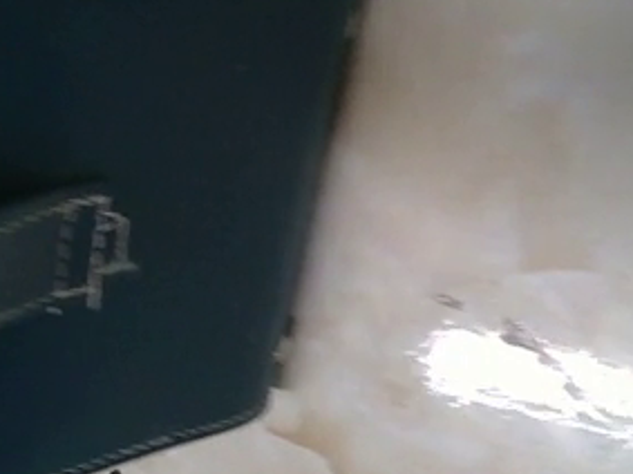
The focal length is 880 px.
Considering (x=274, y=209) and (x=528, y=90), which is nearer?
(x=528, y=90)

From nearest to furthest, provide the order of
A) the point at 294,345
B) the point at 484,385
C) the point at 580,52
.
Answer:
the point at 580,52 → the point at 484,385 → the point at 294,345

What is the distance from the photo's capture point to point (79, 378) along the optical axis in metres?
0.161

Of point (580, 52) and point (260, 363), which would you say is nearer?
point (580, 52)

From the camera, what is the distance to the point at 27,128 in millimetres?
133

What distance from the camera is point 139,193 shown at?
0.152 metres

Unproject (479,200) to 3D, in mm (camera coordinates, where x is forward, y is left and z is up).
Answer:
(165, -31, 7)

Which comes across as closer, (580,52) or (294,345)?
(580,52)

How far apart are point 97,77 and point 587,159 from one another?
0.083 meters

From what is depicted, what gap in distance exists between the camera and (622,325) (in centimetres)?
15.3

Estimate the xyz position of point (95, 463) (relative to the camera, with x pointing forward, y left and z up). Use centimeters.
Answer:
(17.3, 4.3, -4.4)

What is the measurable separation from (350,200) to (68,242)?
0.062 m

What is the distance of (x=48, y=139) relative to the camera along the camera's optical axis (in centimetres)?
13.6

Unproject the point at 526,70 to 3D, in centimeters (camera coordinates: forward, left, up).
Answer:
(15.4, -3.7, 2.9)

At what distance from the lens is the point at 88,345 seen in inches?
6.26

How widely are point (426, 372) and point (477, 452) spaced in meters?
0.019

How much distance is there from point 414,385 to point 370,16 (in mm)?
76

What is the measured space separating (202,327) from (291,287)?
25 mm

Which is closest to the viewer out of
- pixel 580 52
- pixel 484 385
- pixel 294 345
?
pixel 580 52

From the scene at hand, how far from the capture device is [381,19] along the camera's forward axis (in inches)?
6.69

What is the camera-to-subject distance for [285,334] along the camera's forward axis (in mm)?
203

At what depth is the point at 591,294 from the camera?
15.6cm

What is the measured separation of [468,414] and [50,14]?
0.358ft
